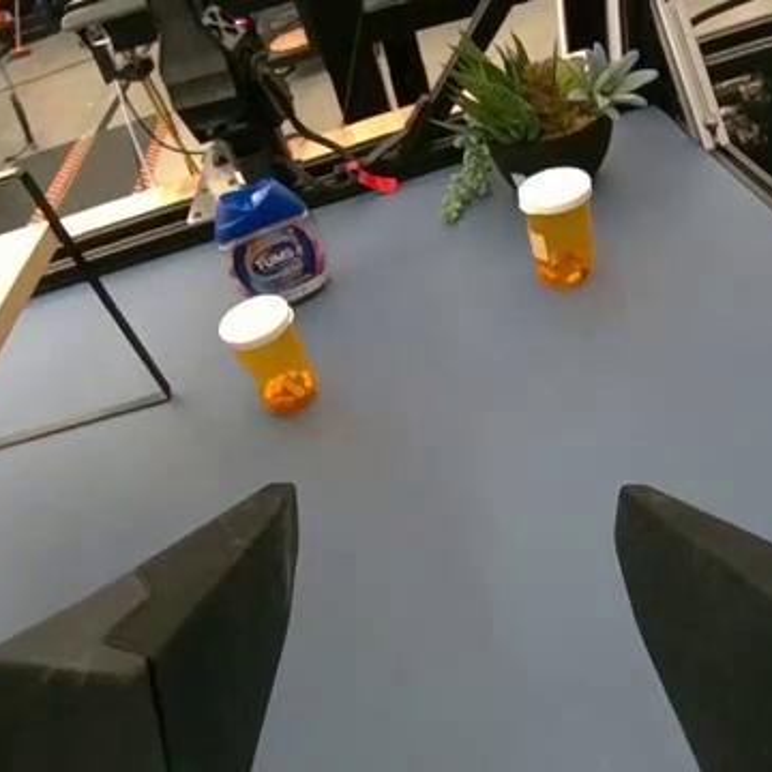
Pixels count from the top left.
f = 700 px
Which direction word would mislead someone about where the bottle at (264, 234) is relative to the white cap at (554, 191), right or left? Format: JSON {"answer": "right"}
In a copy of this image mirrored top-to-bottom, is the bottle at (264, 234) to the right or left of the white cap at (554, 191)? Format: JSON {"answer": "left"}
